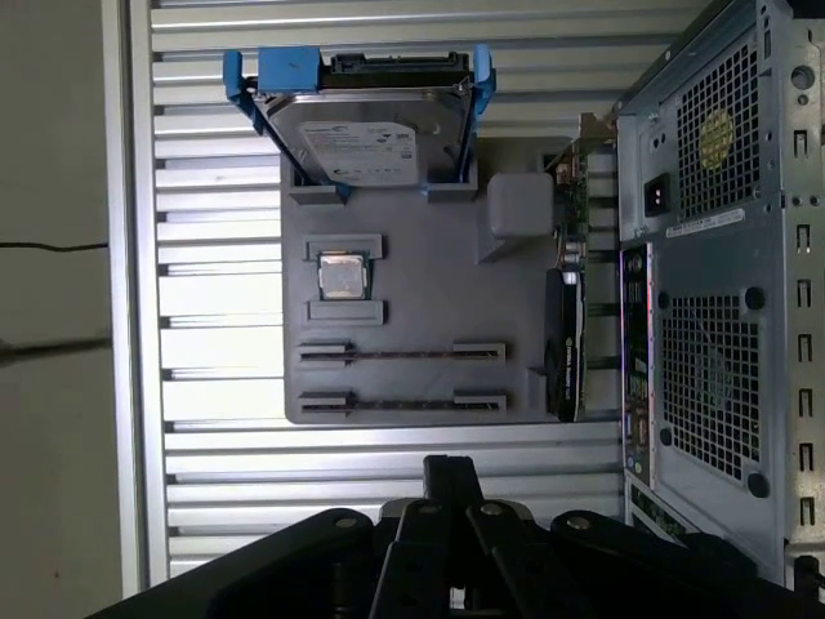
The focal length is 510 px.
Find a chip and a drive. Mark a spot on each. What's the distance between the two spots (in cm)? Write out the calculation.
Chip: at (342, 274), depth ≈ 36.1 cm
Drive: at (362, 136), depth ≈ 26.6 cm
Difference in the image plane ≈ 6.9 cm
Depth difference = 36.1 - 26.6 = 9.5 cm
Straight-line distance = sqrt(difference in the image plane^2 + depth difference^2) = sqrt(6.9^2 + 9.5^2) = 11.7 cm
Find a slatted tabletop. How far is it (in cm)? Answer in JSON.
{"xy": [208, 451], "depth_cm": 38.1}
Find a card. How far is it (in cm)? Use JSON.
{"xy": [563, 350], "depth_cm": 29.7}
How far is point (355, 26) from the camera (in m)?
0.374
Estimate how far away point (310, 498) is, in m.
0.380
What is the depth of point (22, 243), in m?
1.180
